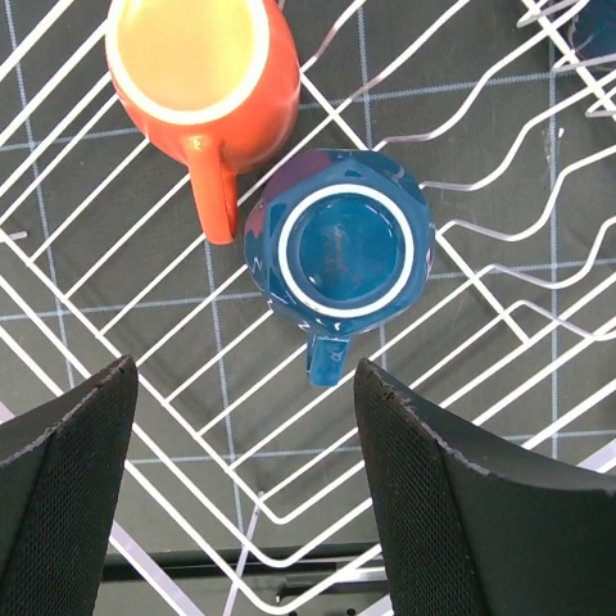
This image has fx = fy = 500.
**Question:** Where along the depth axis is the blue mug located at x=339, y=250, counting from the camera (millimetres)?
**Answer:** 178 mm

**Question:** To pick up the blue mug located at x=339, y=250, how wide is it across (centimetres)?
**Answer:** 6.6 cm

